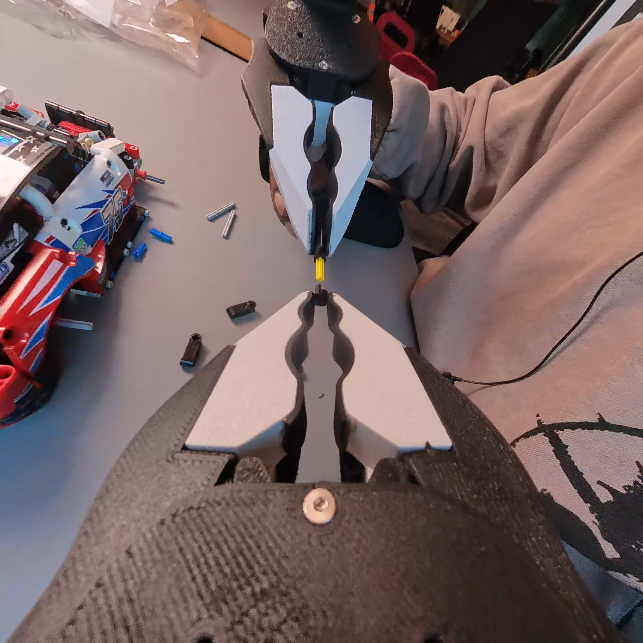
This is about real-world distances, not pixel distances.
The straight-line distance between the spot at pixel (124, 177) and the spot at pixel (190, 256) is 0.068 meters.
The spot at pixel (364, 333) lies at a distance from the spot at pixel (113, 440) of about 0.149 meters.
In the comparison between the spot at pixel (124, 177) and the spot at pixel (113, 440), the closer to the camera is the spot at pixel (113, 440).
The distance from the camera to the spot at pixel (402, 13) is 3.455 meters.
The distance from the camera to the spot at pixel (176, 10) comes out to 0.393 meters.
A string stretched from the spot at pixel (176, 10) to the spot at pixel (633, 58) would measure 0.551 meters.
From the viewpoint of this photo, the spot at pixel (633, 58) is 0.222 meters away.
